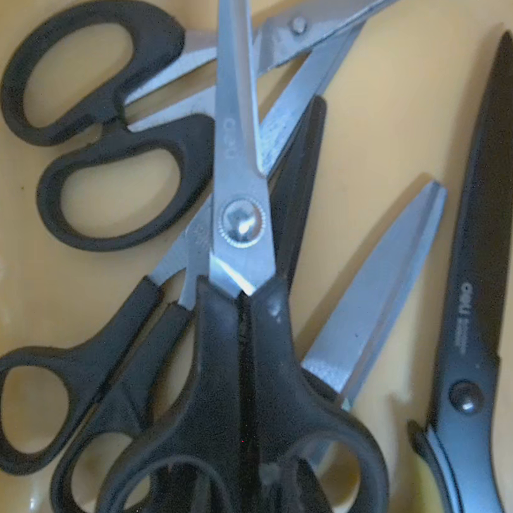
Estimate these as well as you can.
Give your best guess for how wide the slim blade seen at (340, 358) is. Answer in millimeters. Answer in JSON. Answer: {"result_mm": 13}
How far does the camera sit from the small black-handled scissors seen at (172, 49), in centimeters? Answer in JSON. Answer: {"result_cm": 10.5}
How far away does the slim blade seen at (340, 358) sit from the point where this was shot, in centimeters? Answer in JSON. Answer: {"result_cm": 10.6}
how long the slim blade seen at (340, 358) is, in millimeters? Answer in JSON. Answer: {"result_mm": 54}
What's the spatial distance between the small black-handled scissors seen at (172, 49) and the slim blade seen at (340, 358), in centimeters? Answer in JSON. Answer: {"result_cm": 8.3}
